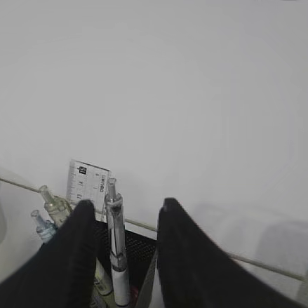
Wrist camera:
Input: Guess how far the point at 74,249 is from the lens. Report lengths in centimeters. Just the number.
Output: 8.4
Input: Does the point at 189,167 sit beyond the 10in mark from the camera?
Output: Yes.
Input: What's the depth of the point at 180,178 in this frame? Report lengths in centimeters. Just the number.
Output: 40.1
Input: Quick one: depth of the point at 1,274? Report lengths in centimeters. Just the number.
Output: 32.1
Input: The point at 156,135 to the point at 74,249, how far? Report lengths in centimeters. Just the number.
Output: 36.2
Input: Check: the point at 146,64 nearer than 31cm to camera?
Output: No.
